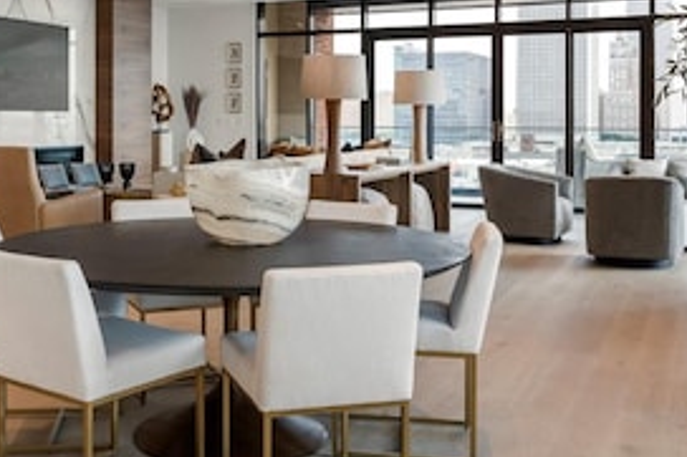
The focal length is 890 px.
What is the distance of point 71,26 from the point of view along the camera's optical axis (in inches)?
414

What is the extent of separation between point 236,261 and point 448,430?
1.16 metres

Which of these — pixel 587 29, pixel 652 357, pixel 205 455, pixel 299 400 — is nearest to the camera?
pixel 299 400

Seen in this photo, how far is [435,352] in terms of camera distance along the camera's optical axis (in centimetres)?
300

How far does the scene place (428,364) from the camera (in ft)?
13.9

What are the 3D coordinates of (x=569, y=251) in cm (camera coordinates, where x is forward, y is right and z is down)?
(795, 190, 17)

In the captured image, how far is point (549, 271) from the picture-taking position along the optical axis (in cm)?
694

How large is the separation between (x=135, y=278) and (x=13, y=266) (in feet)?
1.10

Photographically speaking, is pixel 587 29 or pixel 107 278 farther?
pixel 587 29

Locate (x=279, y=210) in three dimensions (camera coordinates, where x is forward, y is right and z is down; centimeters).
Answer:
(303, -22, -6)

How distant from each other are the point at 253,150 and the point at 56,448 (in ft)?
31.6

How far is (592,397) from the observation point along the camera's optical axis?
12.8 feet

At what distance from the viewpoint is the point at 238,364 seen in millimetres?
2659

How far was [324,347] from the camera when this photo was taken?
2.39 m

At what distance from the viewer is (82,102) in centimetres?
1076

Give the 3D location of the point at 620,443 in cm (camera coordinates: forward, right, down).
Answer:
(338, 96, 74)

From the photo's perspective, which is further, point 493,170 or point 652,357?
point 493,170

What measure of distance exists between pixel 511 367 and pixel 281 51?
9.01 m

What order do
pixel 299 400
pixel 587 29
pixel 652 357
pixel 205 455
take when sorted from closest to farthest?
1. pixel 299 400
2. pixel 205 455
3. pixel 652 357
4. pixel 587 29

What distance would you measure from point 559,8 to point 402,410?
9.33m

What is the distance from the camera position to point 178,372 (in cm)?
270

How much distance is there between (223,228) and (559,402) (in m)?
1.66
